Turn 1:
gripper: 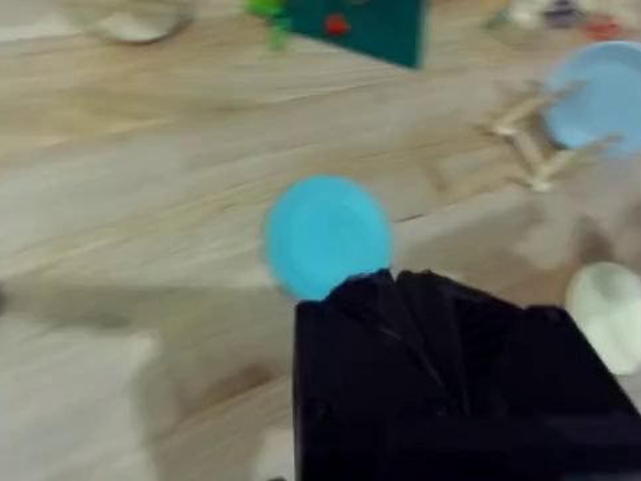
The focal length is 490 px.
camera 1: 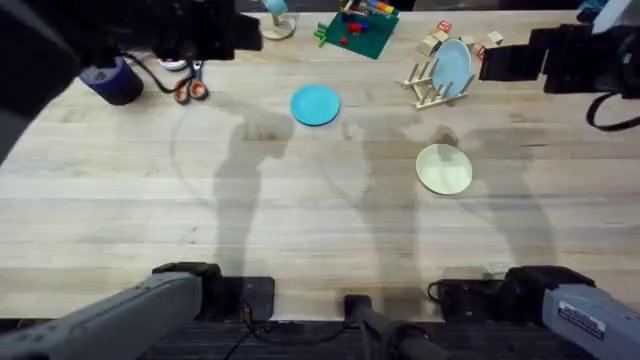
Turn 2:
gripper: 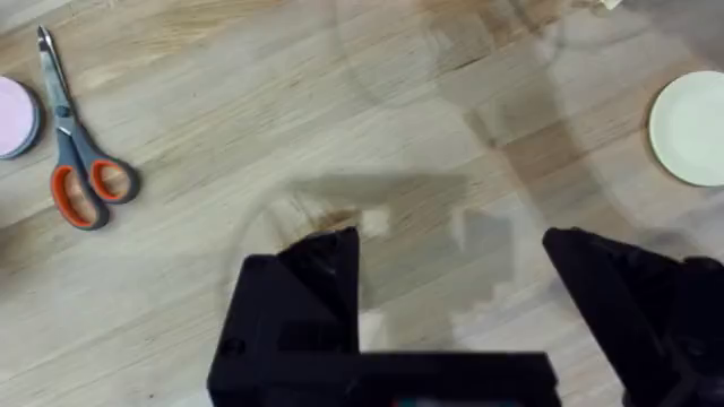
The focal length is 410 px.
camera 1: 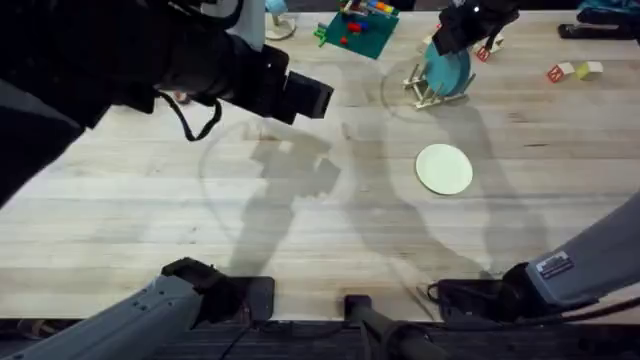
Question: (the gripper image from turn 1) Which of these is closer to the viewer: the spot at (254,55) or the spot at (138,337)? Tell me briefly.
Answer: The spot at (138,337), by the look of it.

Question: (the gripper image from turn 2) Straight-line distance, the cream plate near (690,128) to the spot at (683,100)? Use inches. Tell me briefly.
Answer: About 1.1 inches apart.

